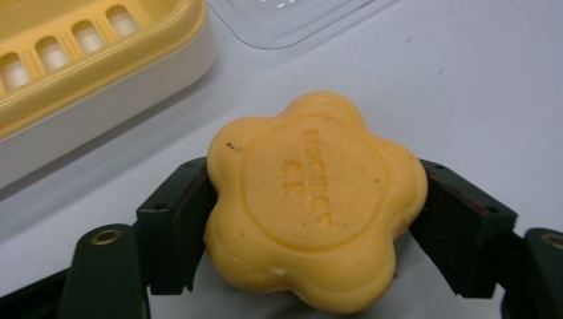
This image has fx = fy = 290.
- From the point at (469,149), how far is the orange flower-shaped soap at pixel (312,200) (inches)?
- Approximately 3.4 inches.
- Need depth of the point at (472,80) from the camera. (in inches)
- Approximately 5.1 inches.
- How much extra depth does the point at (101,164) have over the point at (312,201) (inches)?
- Approximately 2.1 inches.
